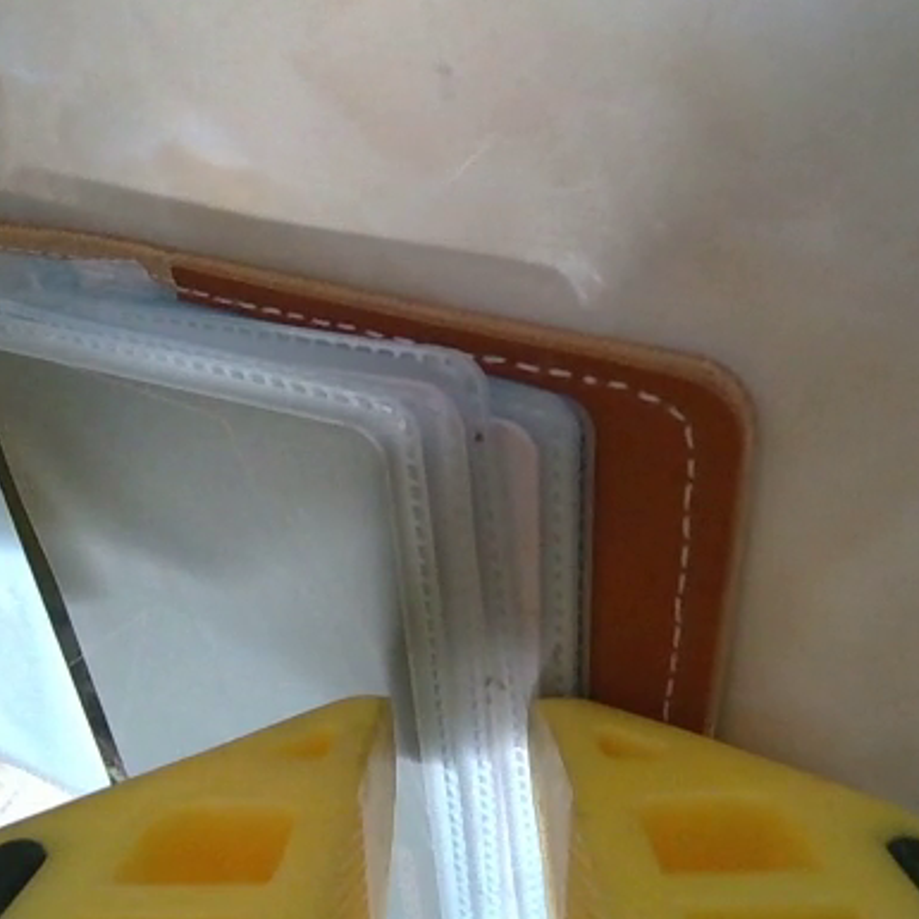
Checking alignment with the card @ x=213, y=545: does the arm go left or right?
Left.
